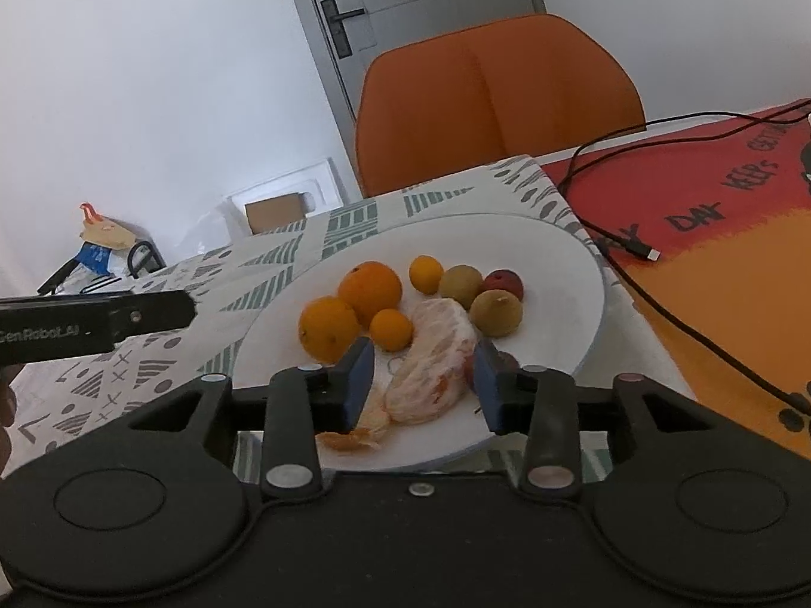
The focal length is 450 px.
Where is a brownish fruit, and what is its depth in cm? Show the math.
Location: (496, 312)
Edge pixels: (480, 294), (514, 331)
Size in pixels = √((514 − 480)² + (331 − 294)²) = 50 px
True size ≈ 2.7 cm
Depth = focal length × true size ÷ size in pixels = 450 × 2.7 ÷ 50 = 24.3 cm
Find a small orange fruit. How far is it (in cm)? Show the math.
Location: (330, 328)
Edge pixels: (306, 352), (347, 304)
Size in pixels = √((347 − 306)² + (352 − 304)²) = 63 px
True size ≈ 3.7 cm
Depth = focal length × true size ÷ size in pixels = 450 × 3.7 ÷ 63 = 26.4 cm
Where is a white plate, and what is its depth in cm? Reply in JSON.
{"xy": [559, 271], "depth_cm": 23.7}
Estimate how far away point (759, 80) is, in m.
0.59
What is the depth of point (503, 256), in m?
0.28
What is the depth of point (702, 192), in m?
0.32
